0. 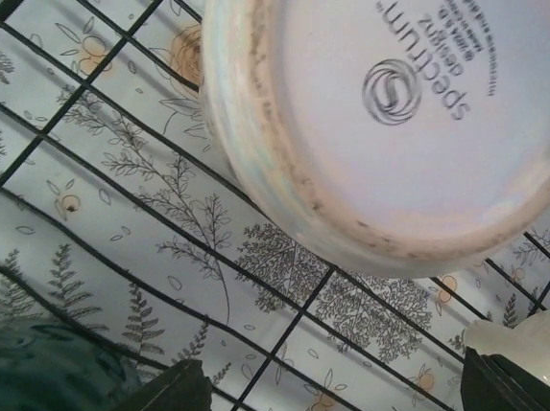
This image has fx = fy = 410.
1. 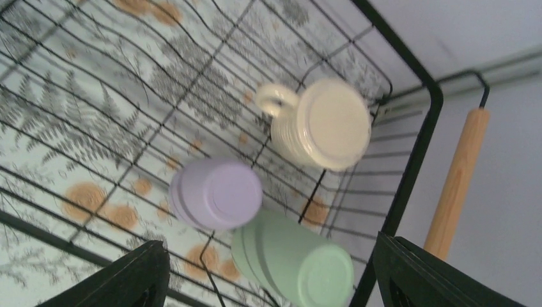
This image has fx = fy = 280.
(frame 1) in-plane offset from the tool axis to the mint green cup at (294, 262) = Right 1.5 cm / down 11.1 cm.
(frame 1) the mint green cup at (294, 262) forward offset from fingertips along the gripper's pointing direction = 10.1 cm.
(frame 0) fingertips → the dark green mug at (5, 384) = 8.0 cm.
